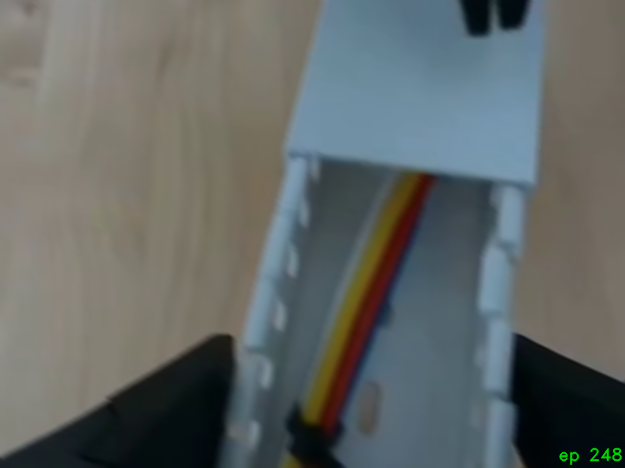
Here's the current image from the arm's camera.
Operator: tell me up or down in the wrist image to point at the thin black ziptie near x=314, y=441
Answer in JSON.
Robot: {"answer": "down"}
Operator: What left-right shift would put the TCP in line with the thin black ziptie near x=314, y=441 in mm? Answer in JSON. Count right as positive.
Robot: {"right_mm": -13}
